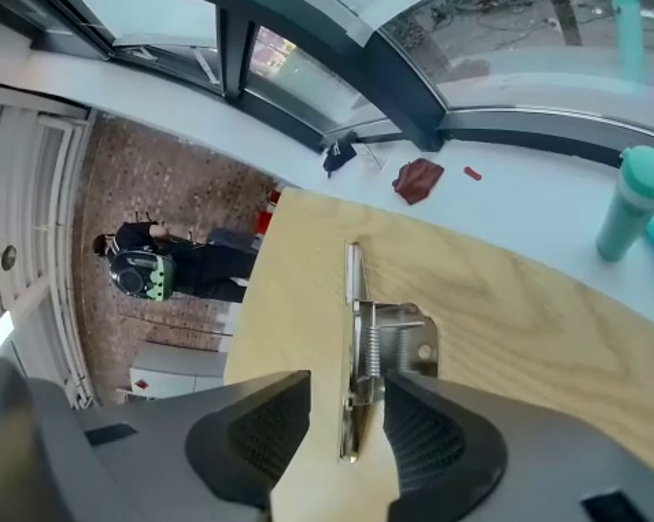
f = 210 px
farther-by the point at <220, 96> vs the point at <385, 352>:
83.8 centimeters.
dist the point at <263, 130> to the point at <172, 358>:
299.0 centimeters.
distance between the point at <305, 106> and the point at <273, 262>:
120.8 centimeters.
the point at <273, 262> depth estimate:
39.1 centimeters.
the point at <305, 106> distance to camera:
112.5 centimeters.
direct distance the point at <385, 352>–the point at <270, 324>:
24.8 centimeters.
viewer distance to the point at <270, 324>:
32.4 centimeters.
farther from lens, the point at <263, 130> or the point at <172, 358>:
The point at <172, 358>.
